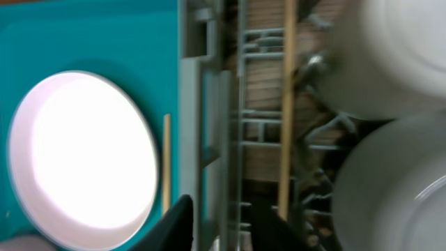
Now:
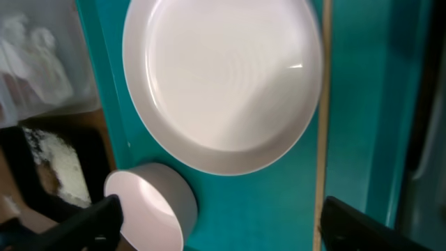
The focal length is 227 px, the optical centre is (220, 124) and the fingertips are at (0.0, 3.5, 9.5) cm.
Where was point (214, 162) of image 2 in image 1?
[86, 239]
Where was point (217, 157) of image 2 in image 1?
[91, 234]
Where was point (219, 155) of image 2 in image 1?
[93, 232]
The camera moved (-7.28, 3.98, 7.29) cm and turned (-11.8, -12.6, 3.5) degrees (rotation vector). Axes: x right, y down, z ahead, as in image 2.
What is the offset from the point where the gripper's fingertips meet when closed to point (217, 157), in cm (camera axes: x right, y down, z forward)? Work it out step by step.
In image 1: (91, 234)
Lens distortion: small
Without the rotation = (91, 234) rotated by (11.8, 12.6, -3.5) degrees = (161, 179)
Disparity in x = 161 - 217 = -56 px
Pixels from centre = 161 - 220 = -59 px
Depth = (focal length · move right - pixels from centre · move ahead) / disparity = (227 · (-7.28) - (-59) · 7.29) / (-56) = (-1652.56 - (-430.11)) / (-56) = -1222.45 / (-56) = 21.8 cm
Right of the camera = (x - centre x) · depth / focal length = (217 - 220) · 21.8 / 227 = -0.3 cm
Down from the camera = (y - centre y) · depth / focal length = (157 - 124) · 21.8 / 227 = 3.2 cm
Offset = (right, down, depth) - fingertips = (-0.3, 3.2, 21.8) - (0.0, 3.5, 9.5) = (-0.3, -0.3, 12.3) cm
Is that point where the fingertips would close? no
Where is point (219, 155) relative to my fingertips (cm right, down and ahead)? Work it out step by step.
In image 1: (93, 232)
Lens distortion: small
Without the rotation = (93, 232) rotated by (11.8, 12.6, -3.5) degrees = (163, 178)
Disparity in x = 163 - 219 = -56 px
Pixels from centre = 163 - 220 = -57 px
Depth = (focal length · move right - pixels from centre · move ahead) / disparity = (227 · (-7.28) - (-57) · 7.29) / (-56) = (-1652.56 - (-415.53)) / (-56) = -1237.03 / (-56) = 22.1 cm
Right of the camera = (x - centre x) · depth / focal length = (219 - 220) · 22.1 / 227 = -0.1 cm
Down from the camera = (y - centre y) · depth / focal length = (155 - 124) · 22.1 / 227 = 3.0 cm
Offset = (right, down, depth) - fingertips = (-0.1, 3.0, 22.1) - (0.0, 3.5, 9.5) = (-0.1, -0.5, 12.6) cm
Is that point where the fingertips would close? no
